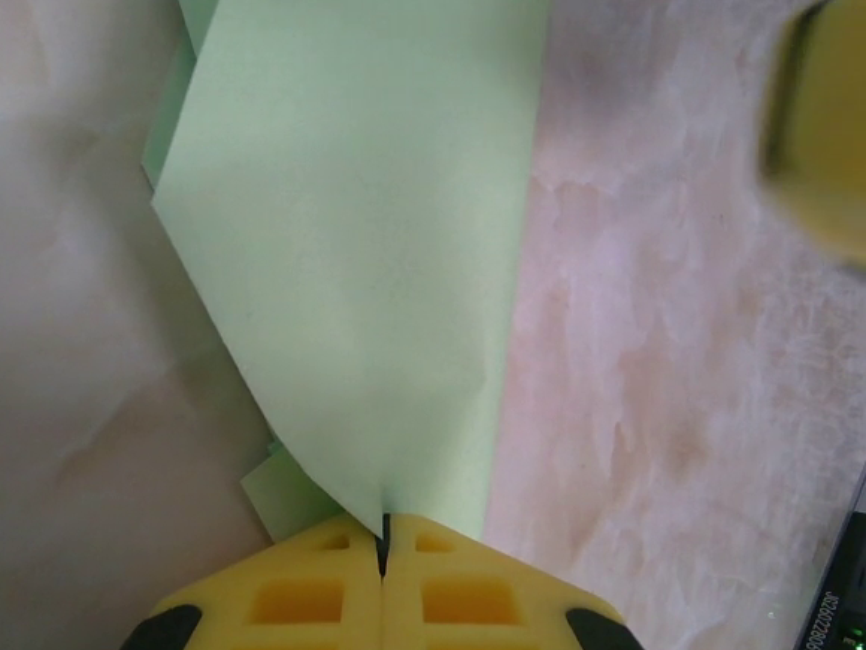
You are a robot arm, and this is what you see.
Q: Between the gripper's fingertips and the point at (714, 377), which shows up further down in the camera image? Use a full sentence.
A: The gripper's fingertips are further down in the camera image.
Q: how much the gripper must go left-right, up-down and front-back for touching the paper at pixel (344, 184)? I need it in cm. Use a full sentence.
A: My fingers reach the paper at pixel (344, 184) once I move 0.5 cm to the left, 5.6 cm up and 0.5 cm forward.
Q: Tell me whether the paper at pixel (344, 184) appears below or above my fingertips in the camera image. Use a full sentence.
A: In the camera image, the paper at pixel (344, 184) is above the fingertips.
